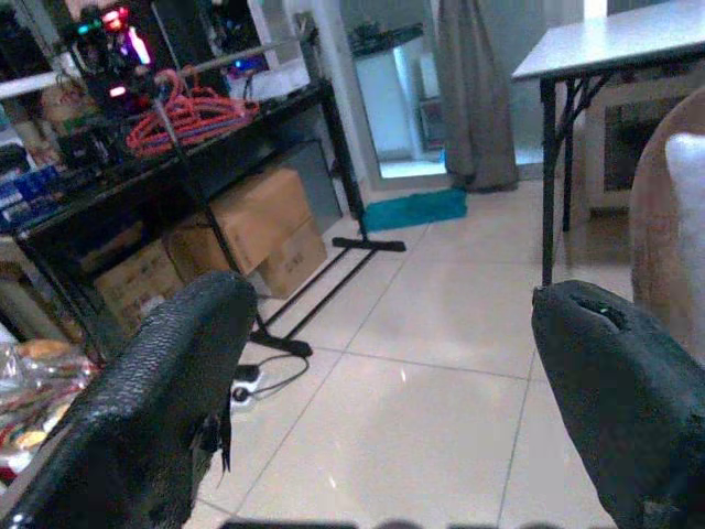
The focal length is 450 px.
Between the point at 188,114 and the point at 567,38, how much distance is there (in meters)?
1.001

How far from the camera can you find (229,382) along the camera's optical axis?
8.6 cm

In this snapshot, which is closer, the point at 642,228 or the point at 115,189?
the point at 642,228

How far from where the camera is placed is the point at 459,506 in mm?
914

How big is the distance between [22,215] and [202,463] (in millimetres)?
1314

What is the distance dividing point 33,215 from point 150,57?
0.543 metres

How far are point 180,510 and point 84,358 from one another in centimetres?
125.6

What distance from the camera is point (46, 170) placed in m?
1.296

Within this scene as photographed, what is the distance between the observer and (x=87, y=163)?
133.6 centimetres

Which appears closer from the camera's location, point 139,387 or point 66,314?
point 139,387

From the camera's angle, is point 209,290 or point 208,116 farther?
point 208,116

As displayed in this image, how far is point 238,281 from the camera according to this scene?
84mm

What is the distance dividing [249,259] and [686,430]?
1521 mm

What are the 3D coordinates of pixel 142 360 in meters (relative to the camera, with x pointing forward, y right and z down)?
(0.063, -0.030, 0.014)

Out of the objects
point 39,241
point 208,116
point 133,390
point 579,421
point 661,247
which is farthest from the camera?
point 208,116

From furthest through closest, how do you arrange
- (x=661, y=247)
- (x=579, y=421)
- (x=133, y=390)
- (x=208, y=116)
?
(x=208, y=116), (x=661, y=247), (x=579, y=421), (x=133, y=390)

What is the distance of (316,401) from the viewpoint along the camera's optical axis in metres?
1.243

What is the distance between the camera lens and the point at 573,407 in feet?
0.277

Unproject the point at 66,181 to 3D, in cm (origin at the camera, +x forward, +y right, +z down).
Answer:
(123.6, -80.5, -22.9)

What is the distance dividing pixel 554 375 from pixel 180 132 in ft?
4.209

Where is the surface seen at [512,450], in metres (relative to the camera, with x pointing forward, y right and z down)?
(0.983, 0.338, 0.406)

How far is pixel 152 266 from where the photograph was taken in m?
1.520

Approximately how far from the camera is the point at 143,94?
3.775ft
